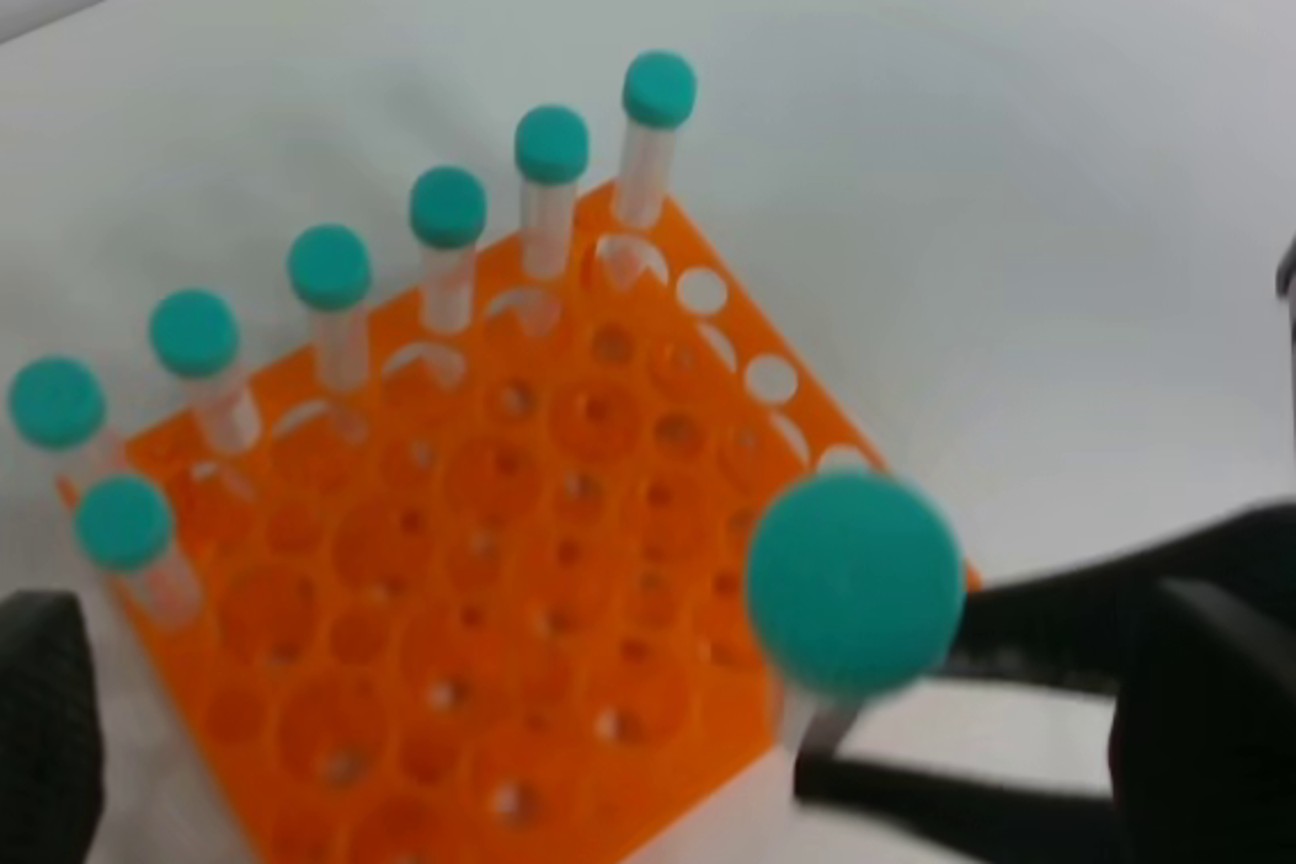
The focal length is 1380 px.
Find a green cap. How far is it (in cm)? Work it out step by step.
Position in the image: (451, 204)
Edges: (448, 168), (448, 248)
Span in pixels = 248 − 168 = 80 px
Actual span ≈ 2.2 cm
Distance = focal length × actual span / span in pixels = 1380 × 2.2 / 80 = 38.0 cm
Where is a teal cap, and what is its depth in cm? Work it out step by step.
Position in the image: (53, 398)
Edges: (14, 424), (96, 383)
Span in pixels = √((96 − 14)² + (424 − 383)²) = 92 px
Actual span ≈ 2.2 cm
Distance = focal length × actual span / span in pixels = 1380 × 2.2 / 92 = 33.0 cm
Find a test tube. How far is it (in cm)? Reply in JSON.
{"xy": [190, 325], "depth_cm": 33.8}
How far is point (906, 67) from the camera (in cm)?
54.4
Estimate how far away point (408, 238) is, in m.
0.488
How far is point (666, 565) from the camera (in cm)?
41.3
